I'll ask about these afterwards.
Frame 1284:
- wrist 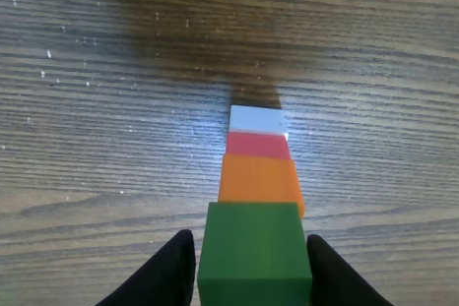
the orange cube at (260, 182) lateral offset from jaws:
right 0.2 cm
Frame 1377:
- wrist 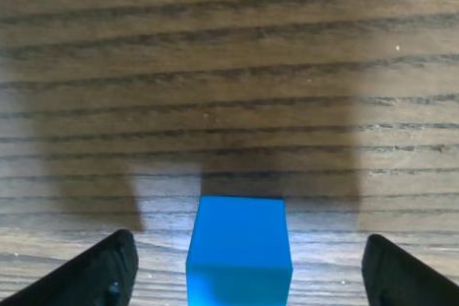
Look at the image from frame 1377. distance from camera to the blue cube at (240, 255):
8.0 cm
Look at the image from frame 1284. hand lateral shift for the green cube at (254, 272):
right 0.2 cm
